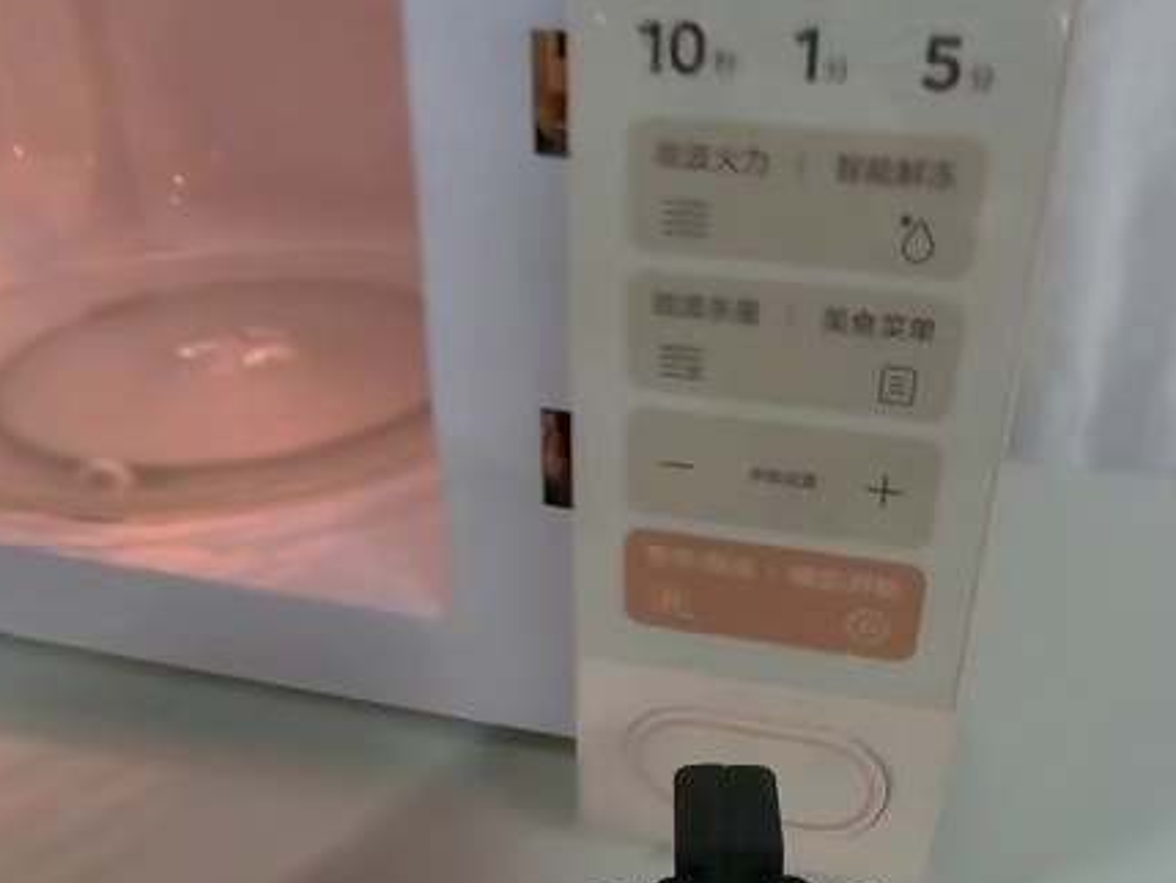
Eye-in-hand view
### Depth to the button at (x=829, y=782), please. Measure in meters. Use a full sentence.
From the lens, the button at (x=829, y=782) is about 0.230 meters away.

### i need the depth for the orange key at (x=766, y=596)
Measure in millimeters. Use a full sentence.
The orange key at (x=766, y=596) appears at a camera distance of 212 millimeters.

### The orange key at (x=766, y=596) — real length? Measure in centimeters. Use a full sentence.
Along its longest axis, the orange key at (x=766, y=596) measures 5.8 centimeters.

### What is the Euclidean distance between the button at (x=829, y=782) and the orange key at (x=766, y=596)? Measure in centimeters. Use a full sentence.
The actual distance between the button at (x=829, y=782) and the orange key at (x=766, y=596) is close to 4.9 centimeters.

